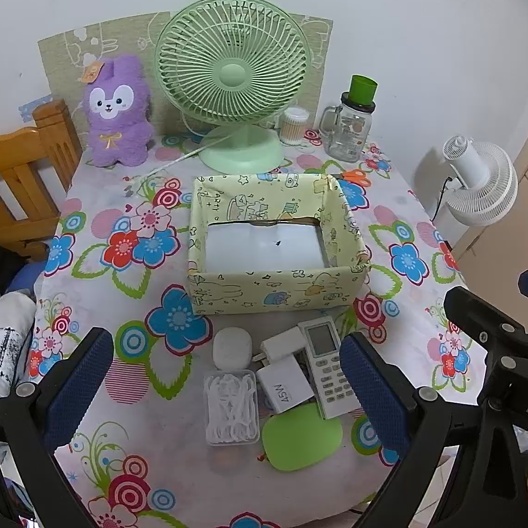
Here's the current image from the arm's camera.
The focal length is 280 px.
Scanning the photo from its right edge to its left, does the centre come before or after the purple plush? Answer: before
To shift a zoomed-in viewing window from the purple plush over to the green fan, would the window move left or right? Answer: right
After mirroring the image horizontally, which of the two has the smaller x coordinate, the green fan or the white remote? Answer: the white remote
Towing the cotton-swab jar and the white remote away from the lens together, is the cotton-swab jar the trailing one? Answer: no
